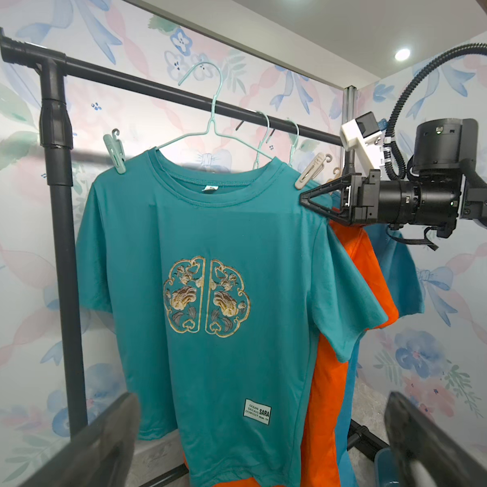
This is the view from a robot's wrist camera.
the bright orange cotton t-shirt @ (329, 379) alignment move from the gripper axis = 10.8 cm to the right; 29.0 cm down.
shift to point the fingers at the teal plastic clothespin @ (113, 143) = 22.3 cm to the left; 3.6 cm up.
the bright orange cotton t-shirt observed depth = 44.2 cm.
